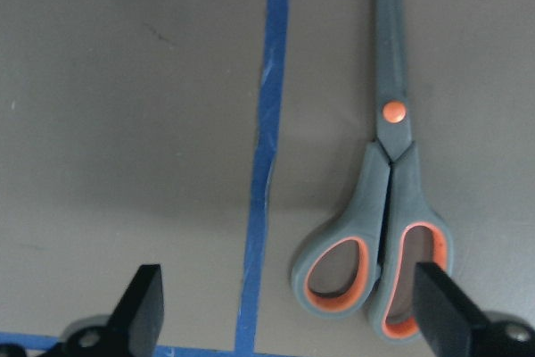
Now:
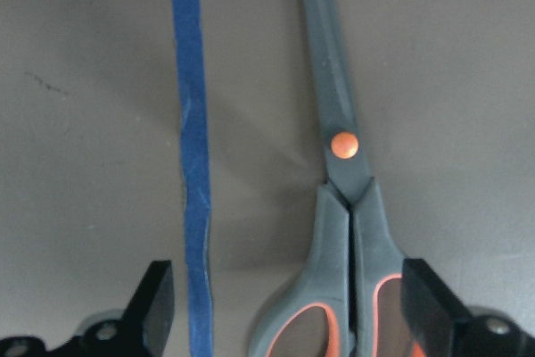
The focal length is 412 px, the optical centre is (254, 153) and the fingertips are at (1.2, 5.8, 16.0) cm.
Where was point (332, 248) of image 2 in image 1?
[372, 194]
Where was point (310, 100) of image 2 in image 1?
[370, 71]
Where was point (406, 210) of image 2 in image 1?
[437, 172]
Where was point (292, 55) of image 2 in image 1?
[360, 33]
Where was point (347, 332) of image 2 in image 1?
[375, 264]
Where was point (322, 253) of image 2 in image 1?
[363, 197]
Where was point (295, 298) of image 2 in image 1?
[336, 231]
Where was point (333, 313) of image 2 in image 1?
[366, 247]
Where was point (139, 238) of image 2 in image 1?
[215, 169]
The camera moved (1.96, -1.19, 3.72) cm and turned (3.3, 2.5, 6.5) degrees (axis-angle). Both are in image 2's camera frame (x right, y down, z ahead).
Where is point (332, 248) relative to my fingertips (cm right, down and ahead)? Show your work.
In image 1: (372, 194)
Lens distortion: small
Without the rotation = (372, 194) rotated by (-3.3, -2.5, -6.5) degrees = (359, 205)
Shift in y = 205 - 248 = -43 px
Pixels from centre = 205 - 153 = 52 px
Depth = (focal length * move down - pixels from centre * move ahead) / shift = (412 * (-1.19) - 52 * 3.72) / (-43) = (-490.28 - 193.44) / (-43) = -683.72 / (-43) = 15.9 cm
Right of the camera = (x - centre x) * depth / focal length = (332 - 254) * 15.9 / 412 = 3.0 cm
Down from the camera = (y - centre y) * depth / focal length = (248 - 153) * 15.9 / 412 = 3.7 cm
Offset = (right, down, depth) - fingertips = (3.0, 3.7, 15.9) - (1.2, 5.8, 16.0) = (1.8, -2.1, -0.1) cm
Would closing now pinch that exact spot? no
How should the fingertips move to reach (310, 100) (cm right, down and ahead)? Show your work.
In image 1: (370, 71)
Lens distortion: small
Without the rotation = (370, 71) rotated by (-3.3, -2.5, -6.5) degrees = (341, 85)
Shift in x = 341 - 310 = 31 px
Pixels from centre = 341 - 254 = 87 px
Depth = (focal length * move right - pixels from centre * move ahead) / shift = (412 * 1.96 - 87 * 3.72) / 31 = (807.52 - 323.64) / 31 = 483.88 / 31 = 15.6 cm
Right of the camera = (x - centre x) * depth / focal length = (310 - 254) * 15.6 / 412 = 2.1 cm
Down from the camera = (y - centre y) * depth / focal length = (100 - 153) * 15.6 / 412 = -2.0 cm
Offset = (right, down, depth) - fingertips = (2.1, -2.0, 15.6) - (1.2, 5.8, 16.0) = (0.9, -7.8, -0.4) cm
Would closing now pinch that exact spot? no
